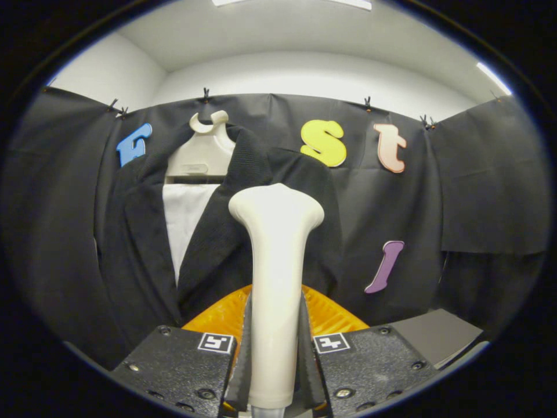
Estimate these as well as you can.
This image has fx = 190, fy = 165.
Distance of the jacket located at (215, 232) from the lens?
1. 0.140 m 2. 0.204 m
2
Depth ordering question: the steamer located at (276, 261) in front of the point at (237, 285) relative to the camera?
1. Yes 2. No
1
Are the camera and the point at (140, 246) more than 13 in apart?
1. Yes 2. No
2
